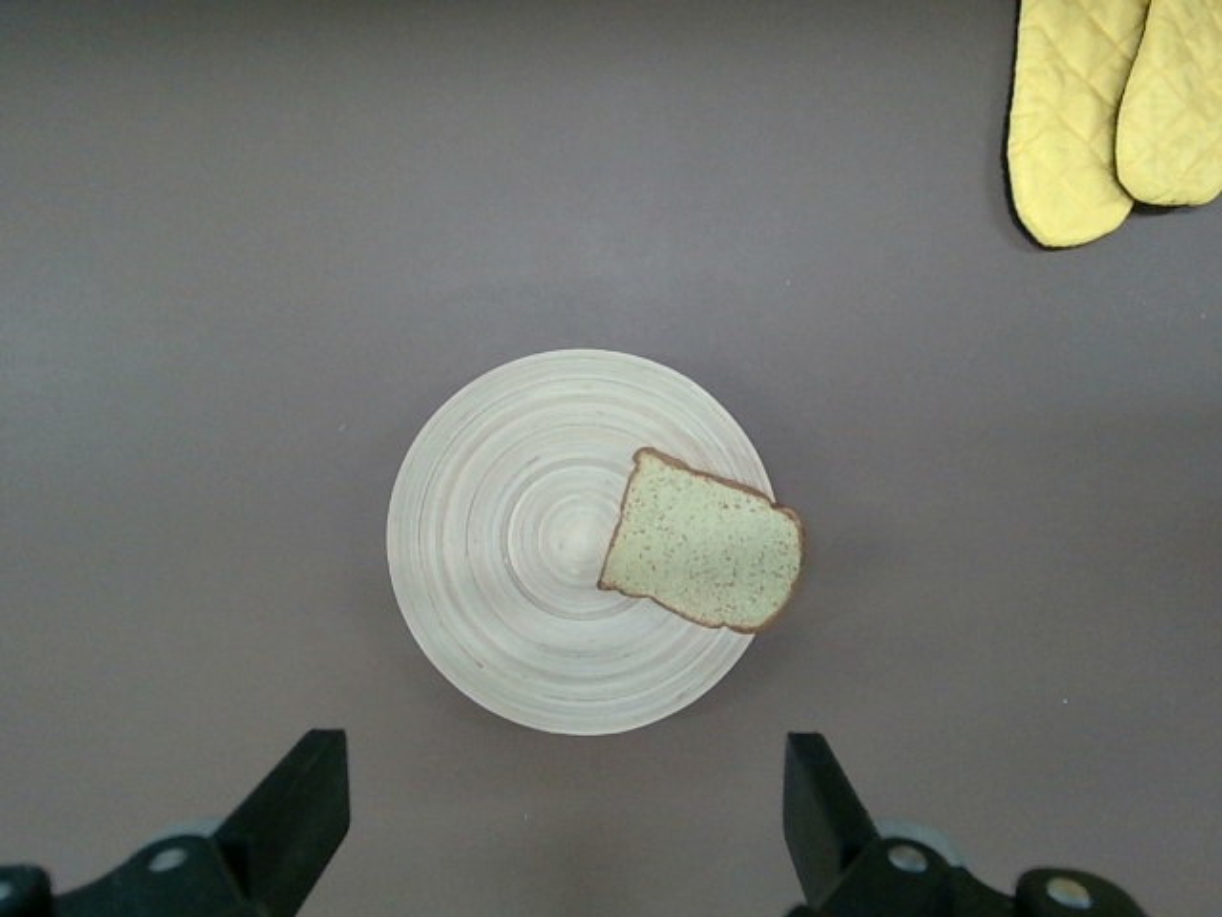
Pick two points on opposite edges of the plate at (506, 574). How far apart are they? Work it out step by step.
Physical size ≈ 30.1 cm
Opposite edges: (549, 730), (598, 349)
Size in pixels = √((598 - 549)² + (730 - 349)²) = 384 px
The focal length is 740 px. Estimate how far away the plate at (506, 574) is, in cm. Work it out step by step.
Depth = focal length × physical size / size in pixels = 740 × 30.1 / 384 = 58.0 cm
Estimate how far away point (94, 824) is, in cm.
63.1
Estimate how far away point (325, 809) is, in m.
0.139
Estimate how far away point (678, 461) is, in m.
0.563
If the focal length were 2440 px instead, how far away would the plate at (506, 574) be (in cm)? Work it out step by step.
Depth = focal length × physical size / size in pixels = 2440 × 30.1 / 384 = 191.3 cm
